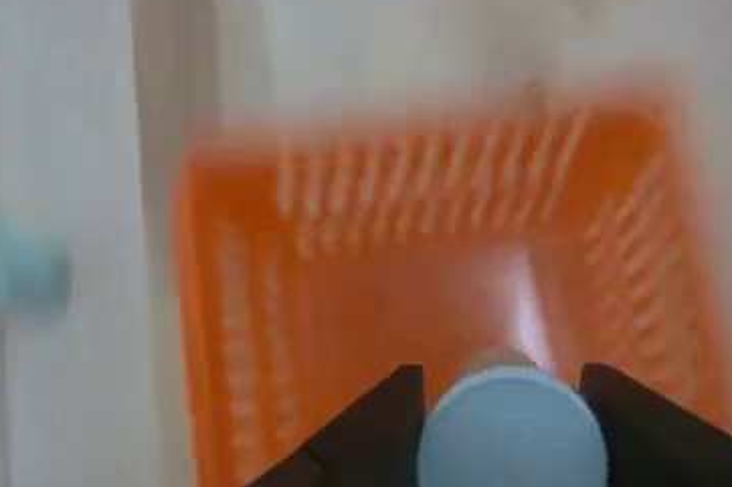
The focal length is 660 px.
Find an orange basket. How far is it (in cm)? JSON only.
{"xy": [435, 239], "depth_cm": 19.6}
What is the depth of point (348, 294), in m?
0.193
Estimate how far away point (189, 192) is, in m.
0.143
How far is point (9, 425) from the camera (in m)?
0.190
